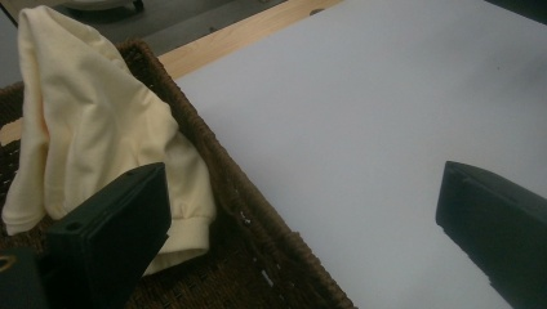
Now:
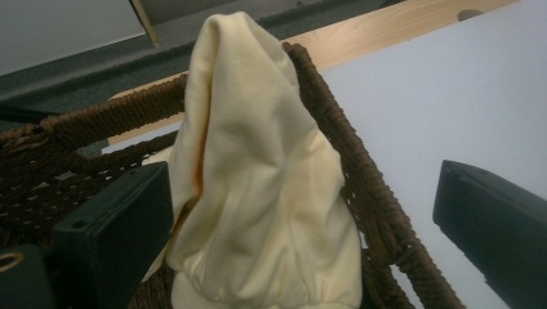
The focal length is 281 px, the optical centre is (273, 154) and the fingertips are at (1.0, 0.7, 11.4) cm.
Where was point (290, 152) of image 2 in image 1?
[127, 106]
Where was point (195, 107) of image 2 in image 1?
[28, 73]
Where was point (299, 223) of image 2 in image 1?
[145, 156]
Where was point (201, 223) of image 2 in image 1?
[57, 161]
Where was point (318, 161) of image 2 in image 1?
[151, 111]
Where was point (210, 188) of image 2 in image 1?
[54, 130]
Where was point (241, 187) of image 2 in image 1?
[77, 123]
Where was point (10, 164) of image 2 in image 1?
out of view
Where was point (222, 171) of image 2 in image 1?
[60, 116]
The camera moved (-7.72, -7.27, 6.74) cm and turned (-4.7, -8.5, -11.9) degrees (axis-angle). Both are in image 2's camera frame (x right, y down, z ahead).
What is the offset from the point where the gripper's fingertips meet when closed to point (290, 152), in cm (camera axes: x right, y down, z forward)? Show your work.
In image 1: (127, 106)
Lens distortion: small
Corrected for the turn = (127, 106) rotated by (4.7, 8.5, 11.9) degrees = (188, 62)
Disparity in x = 188 - 290 = -102 px
Pixels from centre = 188 - 273 = -85 px
Depth = (focal length * move right - pixels from centre * move ahead) / disparity = (281 * (-7.72) - (-85) * 6.74) / (-102) = (-2169.32 - (-572.9)) / (-102) = -1596.42 / (-102) = 15.7 cm
Right of the camera = (x - centre x) * depth / focal length = (290 - 273) * 15.7 / 281 = 0.9 cm
Down from the camera = (y - centre y) * depth / focal length = (152 - 154) * 15.7 / 281 = -0.1 cm
From the fingertips = (right, down, depth) - fingertips = (0.9, -0.1, 15.7) - (1.0, 0.7, 11.4) = (-0.1, -0.8, 4.3) cm
Is that point where the fingertips would close? no
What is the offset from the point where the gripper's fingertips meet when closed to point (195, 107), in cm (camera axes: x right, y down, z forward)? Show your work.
In image 1: (28, 73)
Lens distortion: small
Corrected for the turn = (28, 73) rotated by (4.7, 8.5, 11.9) degrees = (109, 16)
Disparity in y = 16 - 107 = -91 px
Pixels from centre = 16 - 154 = -138 px
Depth = (focal length * move down - pixels from centre * move ahead) / disparity = (281 * (-7.27) - (-138) * 6.74) / (-91) = (-2042.87 - (-930.12)) / (-91) = -1112.75 / (-91) = 12.2 cm
Right of the camera = (x - centre x) * depth / focal length = (195 - 273) * 12.2 / 281 = -3.4 cm
Down from the camera = (y - centre y) * depth / focal length = (107 - 154) * 12.2 / 281 = -2.0 cm
From the fingertips = (right, down, depth) - fingertips = (-3.4, -2.0, 12.2) - (1.0, 0.7, 11.4) = (-4.4, -2.7, 0.8) cm
Is that point where the fingertips would close? no
